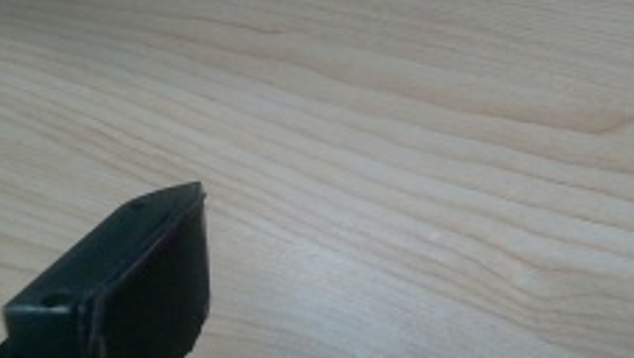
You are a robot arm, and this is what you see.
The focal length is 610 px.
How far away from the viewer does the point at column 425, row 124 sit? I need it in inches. The point at column 425, row 124 sits about 7.5 inches away.
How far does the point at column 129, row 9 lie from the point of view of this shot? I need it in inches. About 10.7 inches.
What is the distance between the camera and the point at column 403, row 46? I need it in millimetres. I'd estimate 221 millimetres.
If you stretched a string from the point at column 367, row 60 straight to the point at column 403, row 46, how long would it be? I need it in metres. Somewhere around 0.015 metres.
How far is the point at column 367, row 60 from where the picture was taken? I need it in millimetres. It's roughly 218 millimetres from the lens.
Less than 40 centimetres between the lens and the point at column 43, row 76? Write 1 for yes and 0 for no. 1
